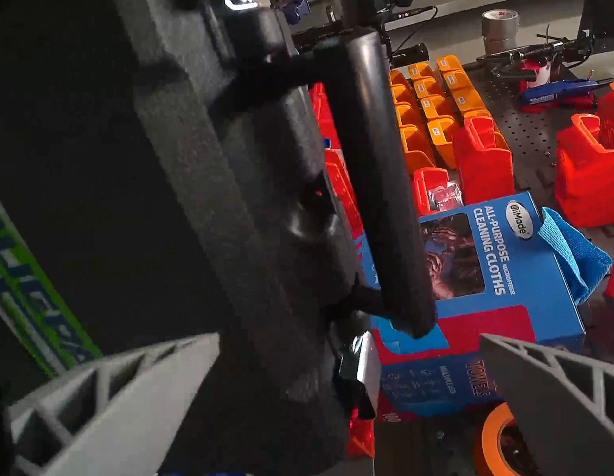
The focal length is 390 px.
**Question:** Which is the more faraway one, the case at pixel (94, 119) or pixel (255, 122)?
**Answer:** Pixel (255, 122).

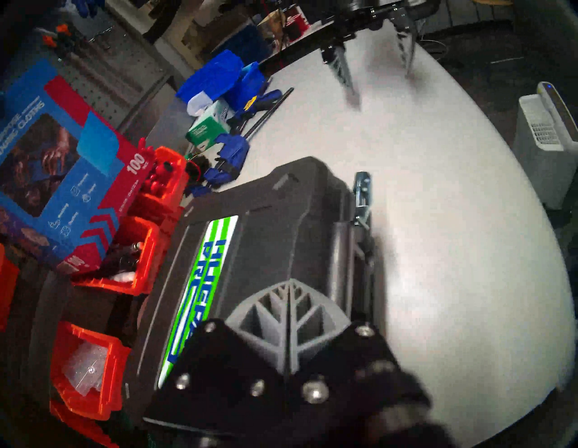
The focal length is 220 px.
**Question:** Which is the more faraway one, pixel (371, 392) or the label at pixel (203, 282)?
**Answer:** The label at pixel (203, 282).

